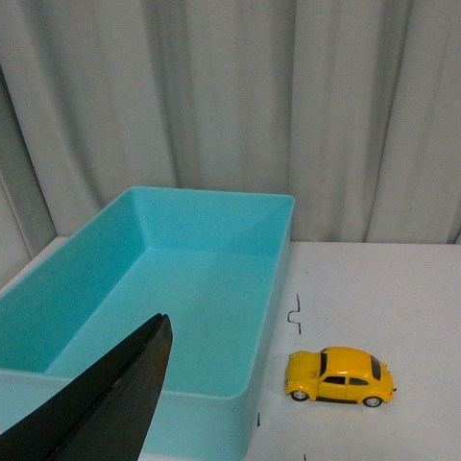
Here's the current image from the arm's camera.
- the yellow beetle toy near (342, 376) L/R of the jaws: right
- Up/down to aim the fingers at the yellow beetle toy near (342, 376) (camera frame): down
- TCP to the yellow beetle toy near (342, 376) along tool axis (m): 0.165
